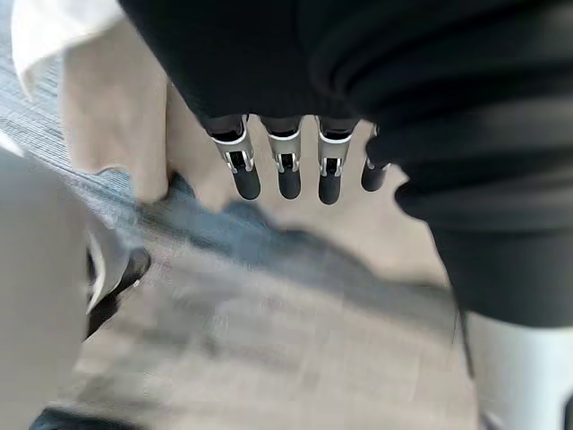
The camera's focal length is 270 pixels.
depth at the surface at (x=411, y=339): 71.2 cm
point-to-point distance the surface at (x=410, y=320)–the surface at (x=256, y=181): 70.1 cm
the surface at (x=404, y=326) camera distance: 70.6 cm
the surface at (x=410, y=320) behind the surface at (x=197, y=202) (depth): 16.1 cm
the surface at (x=334, y=365) depth estimate: 64.0 cm
the surface at (x=242, y=290) to the surface at (x=256, y=181) depth separation: 41.6 cm
